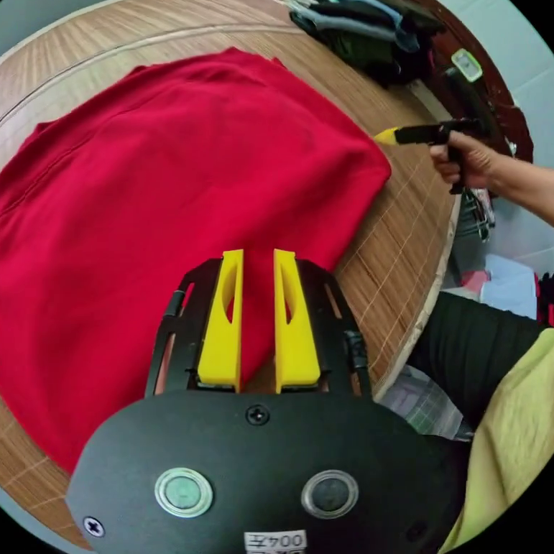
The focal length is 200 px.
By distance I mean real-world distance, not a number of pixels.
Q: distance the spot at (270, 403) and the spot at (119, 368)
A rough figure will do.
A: As the crow flies, the spot at (270, 403) to the spot at (119, 368) is 16 centimetres.
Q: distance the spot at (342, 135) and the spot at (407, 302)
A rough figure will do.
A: As the crow flies, the spot at (342, 135) to the spot at (407, 302) is 29 centimetres.
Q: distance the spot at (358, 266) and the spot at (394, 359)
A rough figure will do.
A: As the crow flies, the spot at (358, 266) to the spot at (394, 359) is 16 centimetres.
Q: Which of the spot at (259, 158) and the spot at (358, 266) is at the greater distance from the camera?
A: Looking at the spot at (259, 158) and the spot at (358, 266), the one further back is the spot at (358, 266).
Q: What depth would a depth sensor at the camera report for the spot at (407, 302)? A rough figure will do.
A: The range from the camera to the spot at (407, 302) is 31 centimetres.
